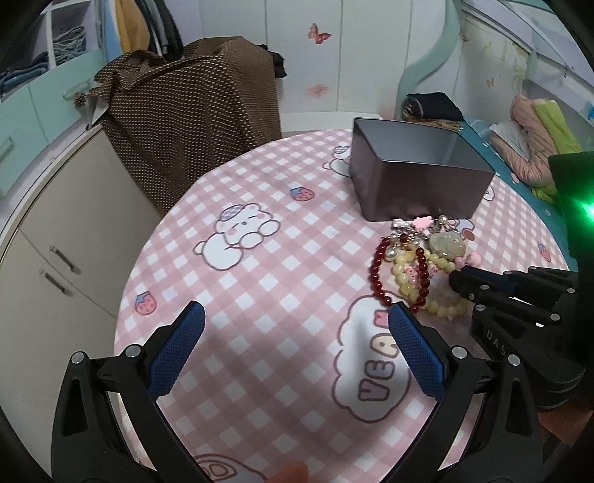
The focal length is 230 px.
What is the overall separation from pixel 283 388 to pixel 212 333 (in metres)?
0.063

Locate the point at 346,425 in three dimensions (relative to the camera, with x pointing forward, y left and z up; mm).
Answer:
(104, -30, -116)

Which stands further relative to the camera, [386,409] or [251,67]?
[251,67]

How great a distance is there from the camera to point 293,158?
0.286 meters

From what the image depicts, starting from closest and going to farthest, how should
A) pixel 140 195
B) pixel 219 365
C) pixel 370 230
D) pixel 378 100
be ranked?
1. pixel 219 365
2. pixel 370 230
3. pixel 140 195
4. pixel 378 100

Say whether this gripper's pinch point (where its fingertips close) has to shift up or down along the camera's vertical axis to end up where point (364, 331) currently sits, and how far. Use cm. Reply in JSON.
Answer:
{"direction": "down", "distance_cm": 3.0}

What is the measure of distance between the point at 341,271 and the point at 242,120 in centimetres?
52.0

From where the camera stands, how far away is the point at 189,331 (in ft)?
0.299

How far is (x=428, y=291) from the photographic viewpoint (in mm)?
149

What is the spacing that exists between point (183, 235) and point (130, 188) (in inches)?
27.20

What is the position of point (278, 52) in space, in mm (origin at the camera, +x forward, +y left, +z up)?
(917, 104, 1002)

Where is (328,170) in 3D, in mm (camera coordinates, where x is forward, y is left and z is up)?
(265, -37, 82)

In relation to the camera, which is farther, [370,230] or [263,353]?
[370,230]

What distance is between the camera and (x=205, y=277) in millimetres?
178

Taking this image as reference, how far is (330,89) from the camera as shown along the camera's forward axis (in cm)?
109.9

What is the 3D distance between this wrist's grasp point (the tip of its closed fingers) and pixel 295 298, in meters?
0.035

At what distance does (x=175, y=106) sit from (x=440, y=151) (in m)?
0.632

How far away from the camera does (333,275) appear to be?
0.175 metres

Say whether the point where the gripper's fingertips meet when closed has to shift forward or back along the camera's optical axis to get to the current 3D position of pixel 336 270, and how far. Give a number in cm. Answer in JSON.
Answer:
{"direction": "forward", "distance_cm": 4.7}

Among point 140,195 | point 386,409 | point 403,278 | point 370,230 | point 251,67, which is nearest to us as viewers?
point 386,409

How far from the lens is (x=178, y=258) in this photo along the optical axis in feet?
0.625

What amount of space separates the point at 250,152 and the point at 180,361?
0.937 ft

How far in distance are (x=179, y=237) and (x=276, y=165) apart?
0.481ft

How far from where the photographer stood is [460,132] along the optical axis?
1.002 m

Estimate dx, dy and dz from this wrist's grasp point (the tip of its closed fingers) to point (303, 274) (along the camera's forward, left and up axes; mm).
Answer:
(47, -5, 7)

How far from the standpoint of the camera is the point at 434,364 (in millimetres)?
62
